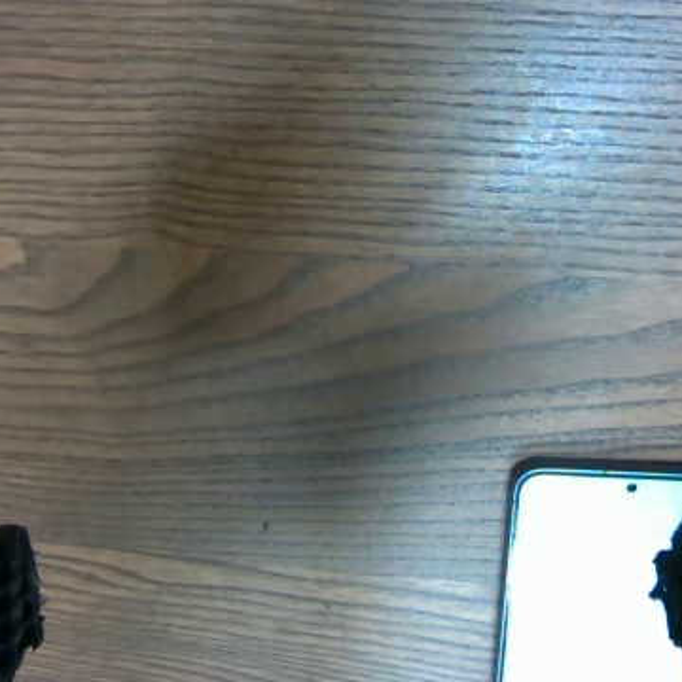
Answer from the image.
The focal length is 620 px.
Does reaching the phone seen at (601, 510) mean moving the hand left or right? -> right
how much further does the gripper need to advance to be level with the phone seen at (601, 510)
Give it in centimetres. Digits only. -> 9.4
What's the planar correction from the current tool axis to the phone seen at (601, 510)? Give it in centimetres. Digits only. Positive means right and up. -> 9.3, -7.3
